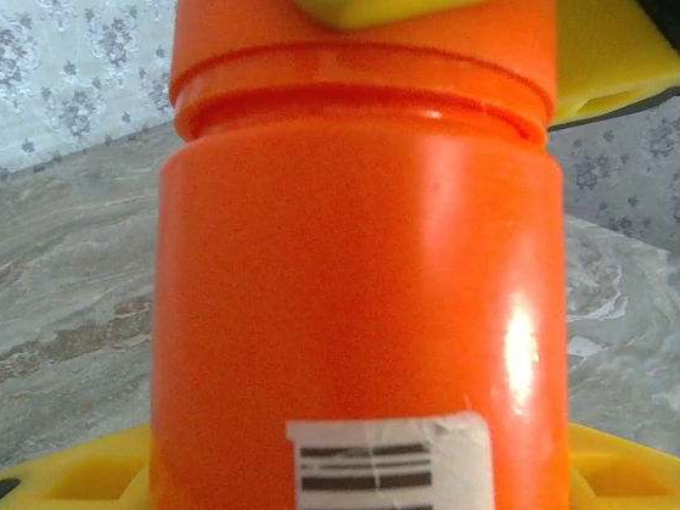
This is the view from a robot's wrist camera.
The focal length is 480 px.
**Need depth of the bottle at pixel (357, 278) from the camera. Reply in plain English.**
4.8 cm or so.

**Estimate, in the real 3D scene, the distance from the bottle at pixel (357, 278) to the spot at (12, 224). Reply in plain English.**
Estimated: 43.6 cm.

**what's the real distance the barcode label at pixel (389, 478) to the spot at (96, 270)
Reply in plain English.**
Roughly 36.6 cm in a straight line.

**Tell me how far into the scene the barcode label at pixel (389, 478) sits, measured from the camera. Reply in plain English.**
Around 4.7 cm.

